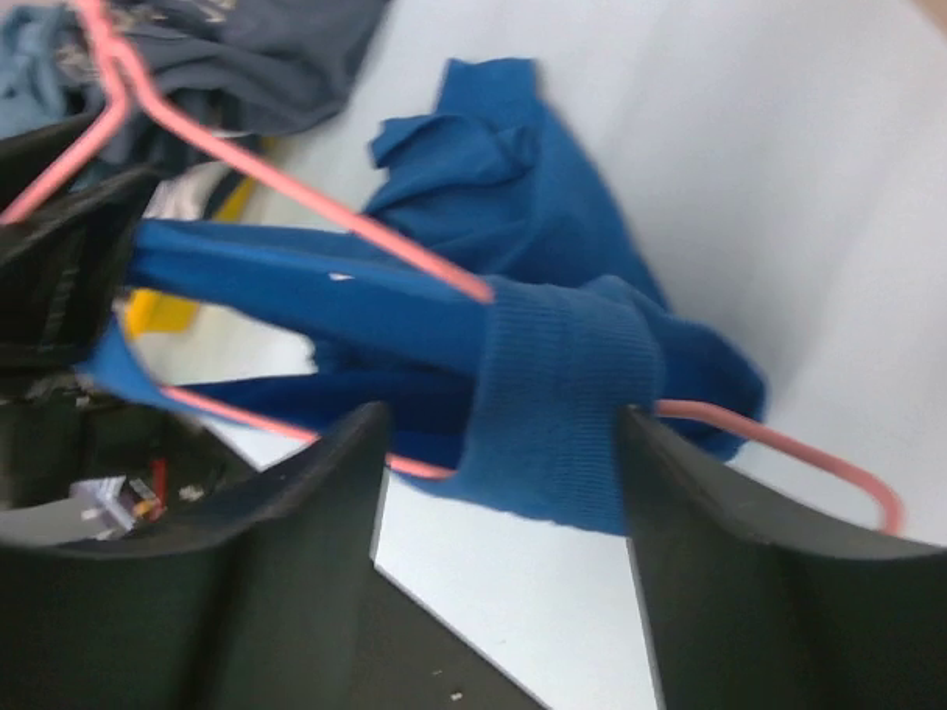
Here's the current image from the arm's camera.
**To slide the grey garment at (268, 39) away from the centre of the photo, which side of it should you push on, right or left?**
Right.

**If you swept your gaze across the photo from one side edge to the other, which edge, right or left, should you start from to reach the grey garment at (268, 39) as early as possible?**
Left.

